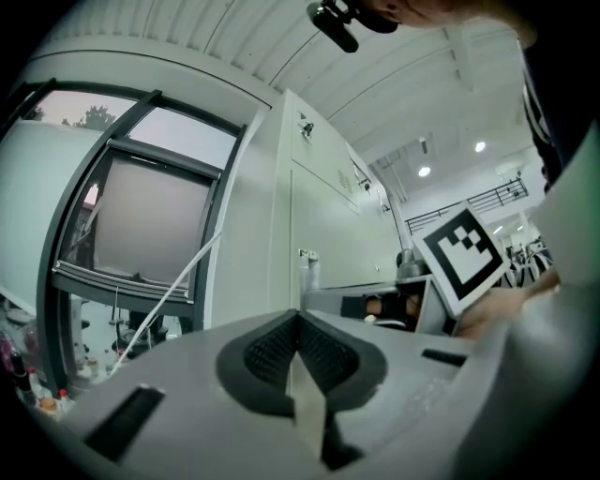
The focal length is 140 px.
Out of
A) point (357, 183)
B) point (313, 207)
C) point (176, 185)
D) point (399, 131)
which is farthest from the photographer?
point (399, 131)

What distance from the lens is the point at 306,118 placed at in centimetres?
37.1

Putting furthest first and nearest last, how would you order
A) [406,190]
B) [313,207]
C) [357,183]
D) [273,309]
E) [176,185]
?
1. [406,190]
2. [176,185]
3. [357,183]
4. [313,207]
5. [273,309]

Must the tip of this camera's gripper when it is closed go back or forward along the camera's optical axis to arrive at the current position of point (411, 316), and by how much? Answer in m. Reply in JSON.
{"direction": "back", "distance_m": 0.024}

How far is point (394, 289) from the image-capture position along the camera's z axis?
9.2 centimetres

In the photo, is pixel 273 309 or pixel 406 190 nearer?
pixel 273 309

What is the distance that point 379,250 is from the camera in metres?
0.439

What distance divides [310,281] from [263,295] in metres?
0.060

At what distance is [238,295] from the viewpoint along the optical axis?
0.220 m

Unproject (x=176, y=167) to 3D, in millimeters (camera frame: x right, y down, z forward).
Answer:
(-773, -459, 673)

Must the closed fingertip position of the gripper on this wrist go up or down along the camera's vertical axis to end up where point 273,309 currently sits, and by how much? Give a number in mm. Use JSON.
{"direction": "down", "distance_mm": 26}

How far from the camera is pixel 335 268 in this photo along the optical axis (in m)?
0.244

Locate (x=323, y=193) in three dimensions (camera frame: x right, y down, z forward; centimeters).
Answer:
(5.4, -9.9, 29.2)

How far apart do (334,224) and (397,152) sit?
17.535 ft

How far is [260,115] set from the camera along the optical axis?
907mm

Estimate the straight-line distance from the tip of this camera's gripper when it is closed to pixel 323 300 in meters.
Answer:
0.026

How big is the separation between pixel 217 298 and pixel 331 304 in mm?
370

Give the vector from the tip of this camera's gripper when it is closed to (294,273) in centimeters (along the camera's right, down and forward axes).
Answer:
(-1.3, -0.9, 7.2)

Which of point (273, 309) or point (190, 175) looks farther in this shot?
point (190, 175)

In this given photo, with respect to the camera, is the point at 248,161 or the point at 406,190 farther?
the point at 406,190

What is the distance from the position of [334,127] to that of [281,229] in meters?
1.852

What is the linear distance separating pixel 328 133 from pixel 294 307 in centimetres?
58.0

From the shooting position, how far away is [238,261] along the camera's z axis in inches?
9.92

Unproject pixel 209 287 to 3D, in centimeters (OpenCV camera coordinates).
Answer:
(-41.2, 22.2, 57.4)

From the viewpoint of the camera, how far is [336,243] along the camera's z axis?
0.879ft

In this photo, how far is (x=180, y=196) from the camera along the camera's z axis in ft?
2.331

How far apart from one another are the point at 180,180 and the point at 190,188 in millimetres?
96
